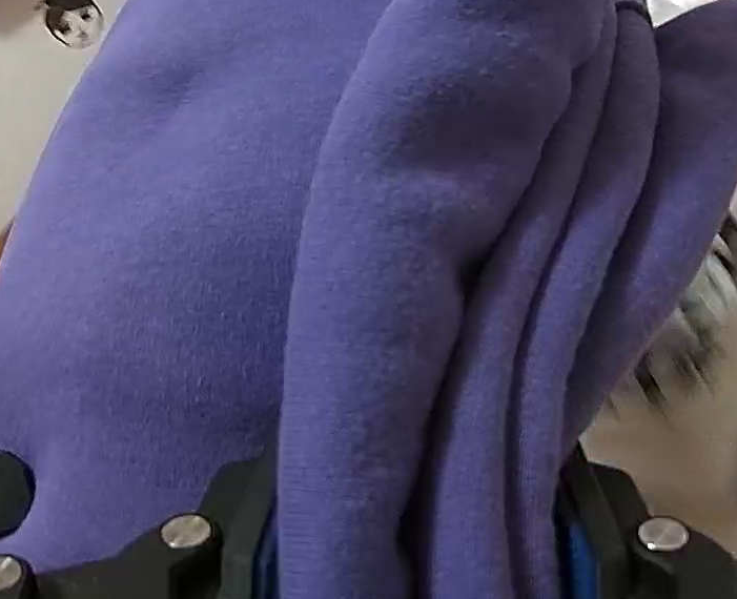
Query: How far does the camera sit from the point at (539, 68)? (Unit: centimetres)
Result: 9.6 cm
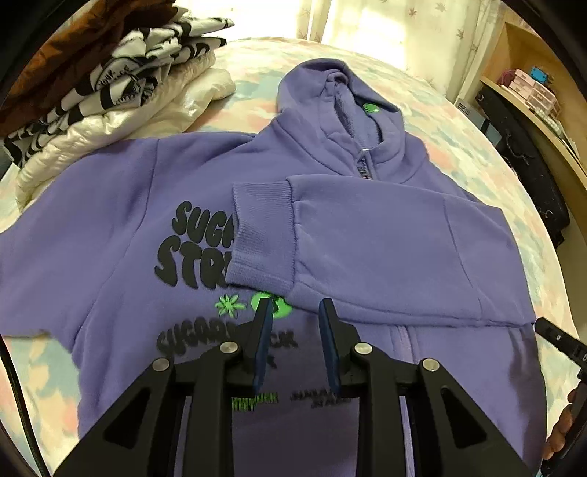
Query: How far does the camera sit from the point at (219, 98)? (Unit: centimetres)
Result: 27.8 cm
